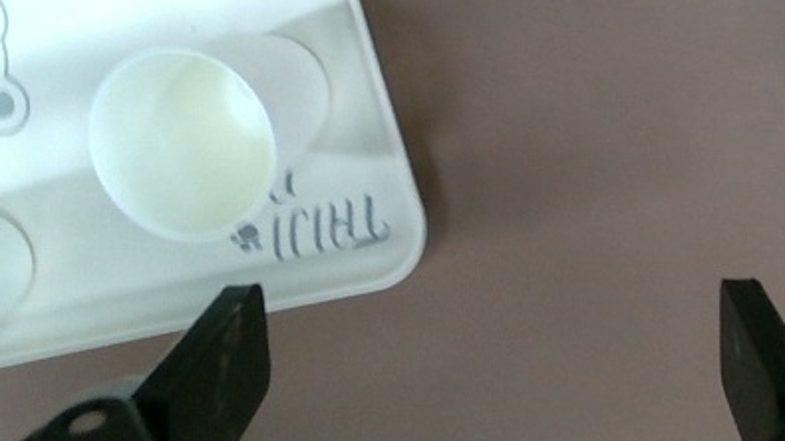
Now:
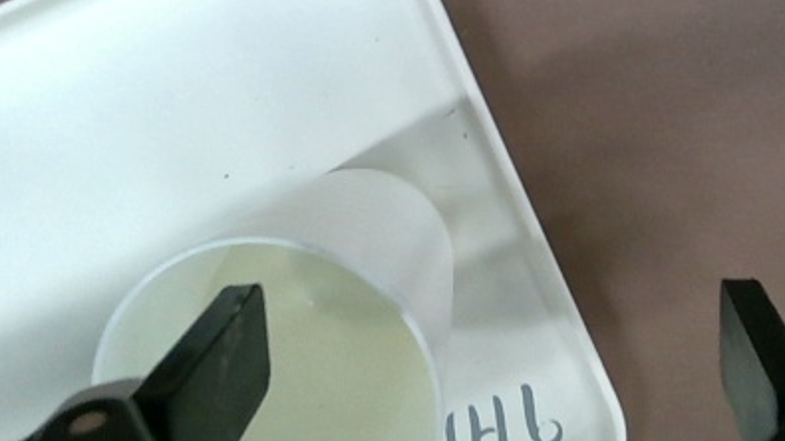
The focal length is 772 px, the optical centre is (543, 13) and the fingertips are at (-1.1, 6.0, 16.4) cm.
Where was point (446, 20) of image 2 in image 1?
out of view
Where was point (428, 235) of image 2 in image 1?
[314, 86]
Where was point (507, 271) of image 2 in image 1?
[364, 120]
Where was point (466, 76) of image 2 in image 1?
out of view
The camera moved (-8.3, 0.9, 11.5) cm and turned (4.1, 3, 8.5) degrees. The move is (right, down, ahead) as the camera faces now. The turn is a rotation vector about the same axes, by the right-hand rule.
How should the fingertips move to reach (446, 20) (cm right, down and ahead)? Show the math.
Match in image 1: out of view, so can't triangulate
Depth by eye ≈ 23.3 cm
Right of the camera = (x − centre x) × depth ÷ focal length = (446 − 543) × 23.3 ÷ 772 = -2.9 cm
Down from the camera = (y − centre y) × depth ÷ focal length = (20 − 13) × 23.3 ÷ 772 = 0.2 cm
Offset = (right, down, depth) − fingertips = (-2.9, 0.2, 23.3) − (-1.1, 6.0, 16.4) = (-1.8, -5.8, 6.9) cm
Between the fingers? no
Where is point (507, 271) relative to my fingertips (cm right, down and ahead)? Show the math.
Match in image 1: (364, 120)
Lens distortion: small
With the camera's turn undone = (364, 120) rotated by (-4.1, -3, -8.5) degrees = (341, 208)
Disparity in x = 341 − 507 = -166 px
Pixels from centre = 341 − 543 = -202 px
Depth = (focal length × move right − pixels from centre × move ahead) ÷ disparity = (772 × (-8.3) − (-202) × 11.5) ÷ (-166) = (-6407.6 − (-2323)) ÷ (-166) = -4084.6 ÷ (-166) = 24.6 cm
Right of the camera = (x − centre x) × depth ÷ focal length = (507 − 543) × 24.6 ÷ 772 = -1.1 cm
Down from the camera = (y − centre y) × depth ÷ focal length = (271 − 13) × 24.6 ÷ 772 = 8.2 cm
Offset = (right, down, depth) − fingertips = (-1.1, 8.2, 24.6) − (-1.1, 6.0, 16.4) = (0.0, 2.2, 8.2) cm
Between the fingers? no
